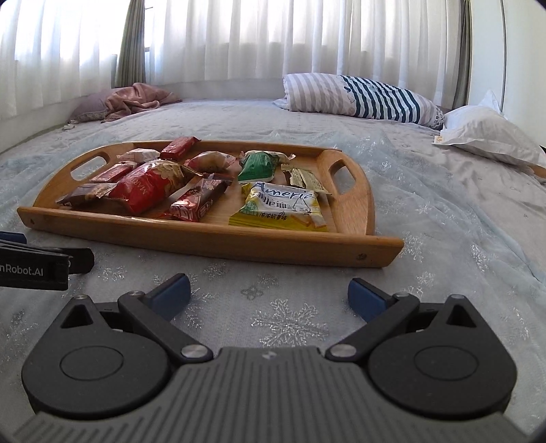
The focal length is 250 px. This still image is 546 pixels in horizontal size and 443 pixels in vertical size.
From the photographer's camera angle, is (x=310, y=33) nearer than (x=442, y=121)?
No

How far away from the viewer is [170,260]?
0.565ft

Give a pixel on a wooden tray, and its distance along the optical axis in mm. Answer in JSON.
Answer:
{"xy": [218, 238], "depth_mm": 168}

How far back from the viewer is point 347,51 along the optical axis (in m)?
1.308

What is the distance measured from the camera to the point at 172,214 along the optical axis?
0.197 meters

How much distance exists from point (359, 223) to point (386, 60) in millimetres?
1678

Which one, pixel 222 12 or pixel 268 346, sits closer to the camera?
pixel 268 346

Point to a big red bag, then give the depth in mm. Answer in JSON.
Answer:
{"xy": [150, 185], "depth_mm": 206}

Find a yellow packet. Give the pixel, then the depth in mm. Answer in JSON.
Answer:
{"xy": [281, 208], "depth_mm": 199}

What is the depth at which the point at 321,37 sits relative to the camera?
1.282 m

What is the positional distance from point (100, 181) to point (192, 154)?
15.1cm

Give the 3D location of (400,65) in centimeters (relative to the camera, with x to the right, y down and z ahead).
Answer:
(85.6, -100.6, 130.6)

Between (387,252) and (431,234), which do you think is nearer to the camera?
(387,252)

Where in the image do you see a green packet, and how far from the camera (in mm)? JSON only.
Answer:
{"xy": [257, 165], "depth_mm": 271}

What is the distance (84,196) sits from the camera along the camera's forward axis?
203 millimetres

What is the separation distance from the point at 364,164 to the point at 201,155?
9.57 inches

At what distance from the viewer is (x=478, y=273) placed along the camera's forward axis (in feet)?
0.527

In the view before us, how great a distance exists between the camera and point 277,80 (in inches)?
57.99

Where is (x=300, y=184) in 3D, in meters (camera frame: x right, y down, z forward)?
(0.030, -0.033, 0.255)

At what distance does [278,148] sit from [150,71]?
1625 mm

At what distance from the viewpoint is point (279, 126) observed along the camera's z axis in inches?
26.69
